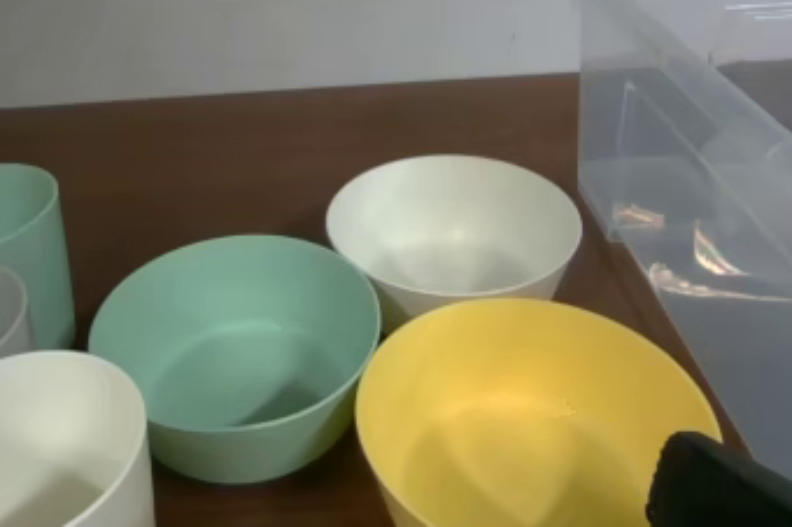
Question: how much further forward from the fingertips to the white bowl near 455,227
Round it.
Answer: Around 30 cm

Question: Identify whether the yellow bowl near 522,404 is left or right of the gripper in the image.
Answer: Right

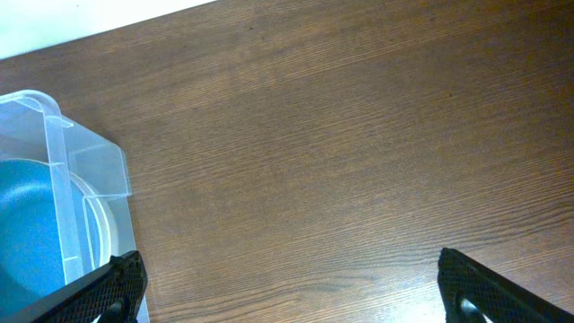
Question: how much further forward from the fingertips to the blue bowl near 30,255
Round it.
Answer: Around 19 cm

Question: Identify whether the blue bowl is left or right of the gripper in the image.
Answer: Left

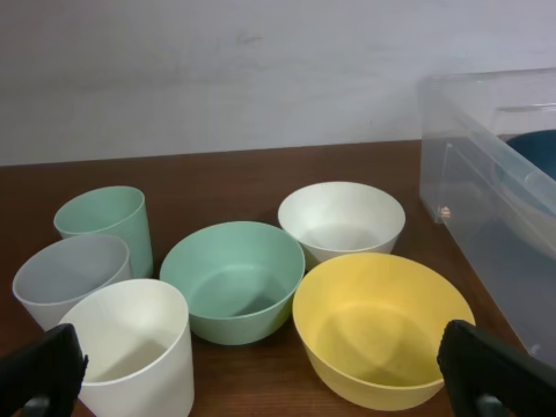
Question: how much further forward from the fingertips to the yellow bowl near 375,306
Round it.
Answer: Around 18 cm

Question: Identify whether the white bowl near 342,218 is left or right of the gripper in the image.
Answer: Right

